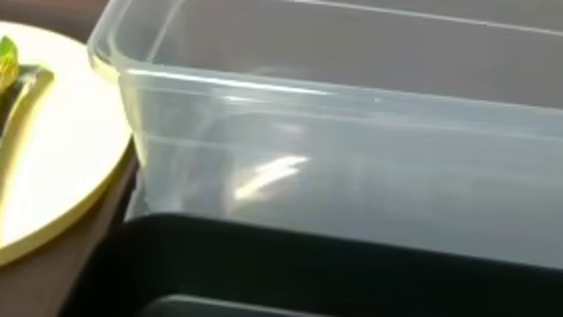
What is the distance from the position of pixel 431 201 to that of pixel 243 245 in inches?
3.06

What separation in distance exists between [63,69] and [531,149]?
26.3 cm

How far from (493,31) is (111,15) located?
195mm

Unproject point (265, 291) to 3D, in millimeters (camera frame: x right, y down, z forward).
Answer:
(-6, 56, 279)

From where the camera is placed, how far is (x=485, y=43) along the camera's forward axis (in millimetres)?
349

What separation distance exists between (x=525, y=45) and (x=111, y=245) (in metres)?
0.236

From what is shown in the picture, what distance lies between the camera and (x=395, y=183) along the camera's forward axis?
0.824ft

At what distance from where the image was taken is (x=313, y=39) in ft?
1.166

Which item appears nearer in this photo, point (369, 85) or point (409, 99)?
point (409, 99)

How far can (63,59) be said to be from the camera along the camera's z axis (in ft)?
1.280

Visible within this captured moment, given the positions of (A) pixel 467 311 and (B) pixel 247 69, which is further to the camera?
(B) pixel 247 69

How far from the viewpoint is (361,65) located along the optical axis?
0.364m

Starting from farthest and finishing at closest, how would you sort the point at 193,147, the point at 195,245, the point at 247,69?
1. the point at 247,69
2. the point at 195,245
3. the point at 193,147

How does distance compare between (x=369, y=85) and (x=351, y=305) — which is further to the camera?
(x=369, y=85)

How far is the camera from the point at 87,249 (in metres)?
0.300

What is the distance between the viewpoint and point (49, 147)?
0.353 meters

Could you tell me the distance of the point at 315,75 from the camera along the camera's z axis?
37.0cm

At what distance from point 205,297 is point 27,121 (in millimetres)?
148

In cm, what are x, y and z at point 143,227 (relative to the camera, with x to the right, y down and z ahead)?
(-5.2, 2.7, 26.7)

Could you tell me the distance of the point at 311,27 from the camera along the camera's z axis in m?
0.351

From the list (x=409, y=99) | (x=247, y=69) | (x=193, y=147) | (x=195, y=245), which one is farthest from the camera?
(x=247, y=69)

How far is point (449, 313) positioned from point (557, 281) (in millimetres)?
48

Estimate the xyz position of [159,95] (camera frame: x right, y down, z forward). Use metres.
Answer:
(-0.040, -0.021, 0.237)
